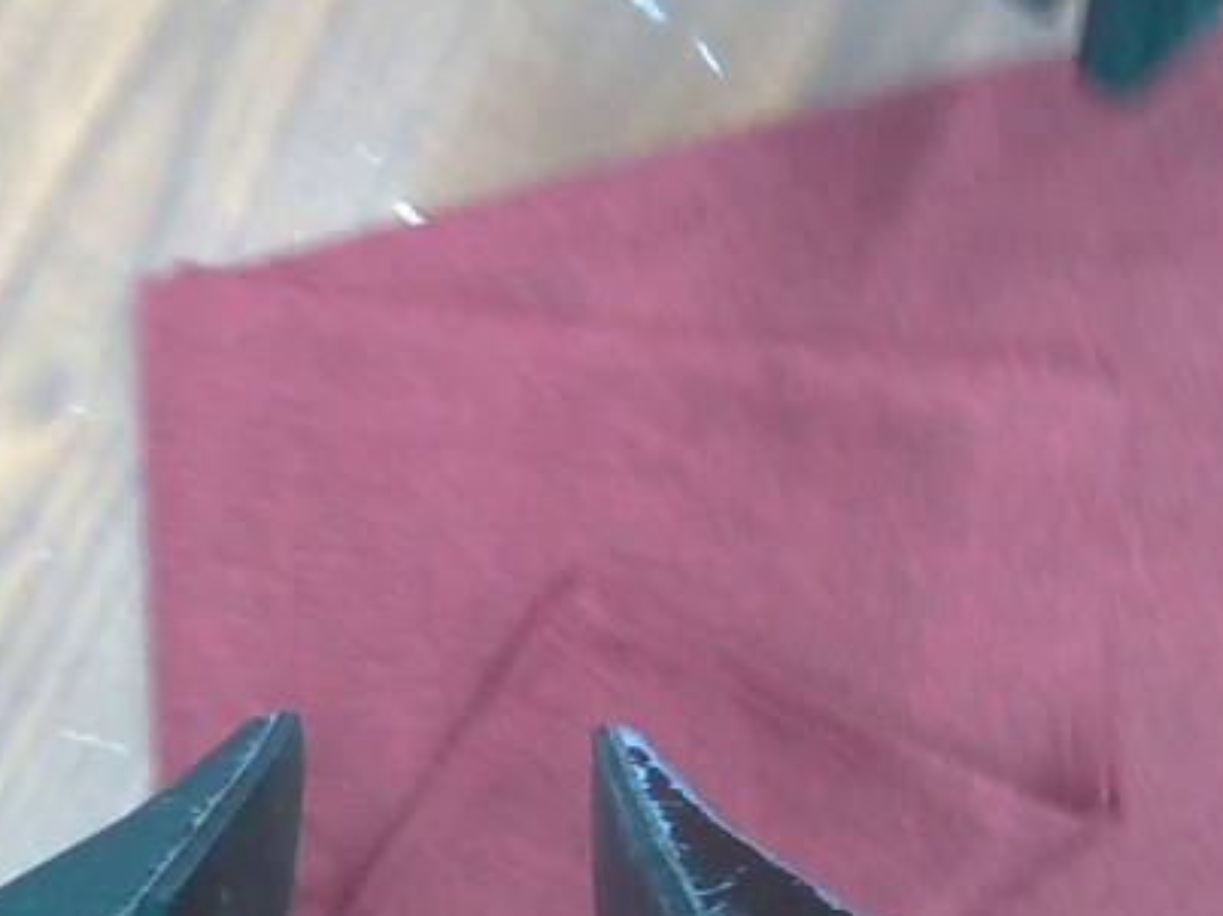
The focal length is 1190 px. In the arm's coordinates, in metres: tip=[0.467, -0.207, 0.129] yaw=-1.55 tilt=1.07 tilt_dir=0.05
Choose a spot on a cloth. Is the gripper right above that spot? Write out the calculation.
Cloth: at (908, 453)
Where the gripper would land: (491, 784)
Gap right in the image ≈ 0.095 m
Gap up in the image ≈ 0.073 m
Image right, in the arm's axes = (cos(yaw), sin(yaw)) = (cos(-1.55), sin(-1.55)) = (0.021, -1.000)
Image up, in the arm's axes = (-sin(yaw), cos(yaw)) = (1.000, 0.021)
Move = gap right × image right + gap up × image up = 0.095 × (0.021, -1.000) + 0.073 × (1.000, 0.021) = (0.075, -0.093) m
Target = tip + move = (0.467, -0.207) + (0.075, -0.093) = (0.542, -0.300) m
Distance to move = √(0.075² + (-0.093)²) = 0.119 m
Lined up (within 0.02 m)? 0.119 ≥ 0.02, so no
